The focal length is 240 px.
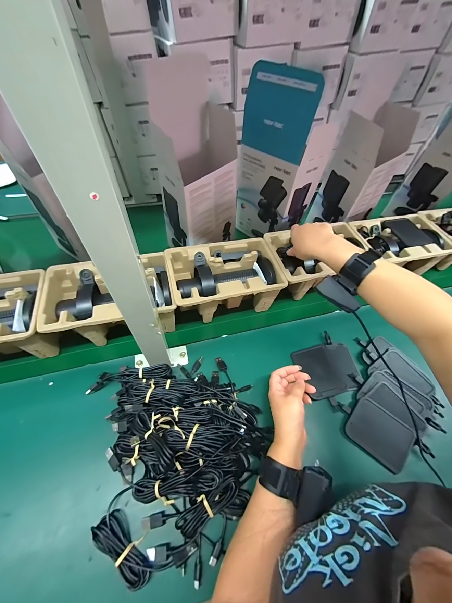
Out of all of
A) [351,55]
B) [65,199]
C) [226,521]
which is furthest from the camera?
[351,55]

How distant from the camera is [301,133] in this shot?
45.4cm

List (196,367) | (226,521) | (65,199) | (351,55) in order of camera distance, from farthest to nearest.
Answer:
(351,55), (196,367), (226,521), (65,199)

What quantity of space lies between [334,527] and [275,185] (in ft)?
1.918

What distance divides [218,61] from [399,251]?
2.020 ft

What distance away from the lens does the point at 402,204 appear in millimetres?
751

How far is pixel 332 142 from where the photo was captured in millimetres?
510

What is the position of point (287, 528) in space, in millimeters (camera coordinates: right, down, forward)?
(76, 279, 290)

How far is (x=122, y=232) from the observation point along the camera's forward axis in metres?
0.199

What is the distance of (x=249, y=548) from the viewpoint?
28.4 centimetres

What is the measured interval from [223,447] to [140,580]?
0.575 feet

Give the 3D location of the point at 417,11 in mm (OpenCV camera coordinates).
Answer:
(476, -721, 588)

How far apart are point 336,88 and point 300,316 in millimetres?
641

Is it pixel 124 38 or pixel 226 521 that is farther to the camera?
pixel 124 38

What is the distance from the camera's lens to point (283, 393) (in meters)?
0.382

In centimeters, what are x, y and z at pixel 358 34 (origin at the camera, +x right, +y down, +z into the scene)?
(32.4, -65.2, 57.8)

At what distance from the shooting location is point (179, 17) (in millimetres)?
468

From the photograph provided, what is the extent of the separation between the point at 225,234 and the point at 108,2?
0.484 metres

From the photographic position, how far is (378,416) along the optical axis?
0.416 m

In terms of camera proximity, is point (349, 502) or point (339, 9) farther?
point (339, 9)

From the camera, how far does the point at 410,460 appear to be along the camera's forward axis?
402 mm

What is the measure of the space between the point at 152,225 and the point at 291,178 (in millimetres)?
441

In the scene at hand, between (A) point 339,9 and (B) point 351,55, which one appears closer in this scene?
(A) point 339,9
